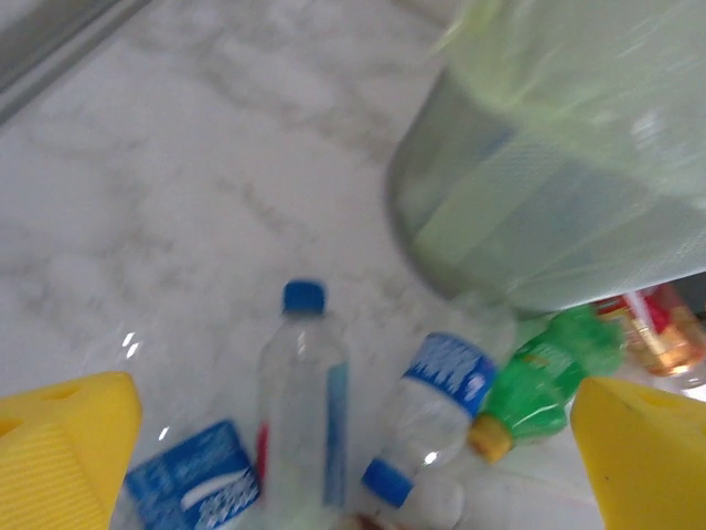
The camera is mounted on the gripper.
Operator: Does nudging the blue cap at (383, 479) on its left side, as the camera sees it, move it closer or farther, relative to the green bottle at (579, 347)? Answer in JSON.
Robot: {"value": "closer"}
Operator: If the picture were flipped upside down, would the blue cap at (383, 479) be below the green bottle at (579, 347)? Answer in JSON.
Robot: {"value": "no"}
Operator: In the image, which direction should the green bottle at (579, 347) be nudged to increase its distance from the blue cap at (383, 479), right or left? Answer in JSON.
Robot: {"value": "right"}
